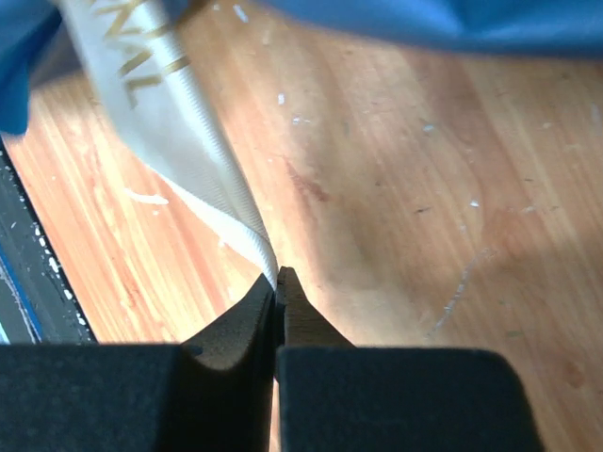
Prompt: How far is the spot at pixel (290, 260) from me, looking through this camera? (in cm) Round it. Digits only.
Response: 18

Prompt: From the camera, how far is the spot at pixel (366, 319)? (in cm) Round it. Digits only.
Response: 17

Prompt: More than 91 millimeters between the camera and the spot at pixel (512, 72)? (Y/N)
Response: Y

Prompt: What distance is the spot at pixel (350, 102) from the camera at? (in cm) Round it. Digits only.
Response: 15

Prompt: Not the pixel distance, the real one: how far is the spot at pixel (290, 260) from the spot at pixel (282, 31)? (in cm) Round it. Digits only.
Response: 9

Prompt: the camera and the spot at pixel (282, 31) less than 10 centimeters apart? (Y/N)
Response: N

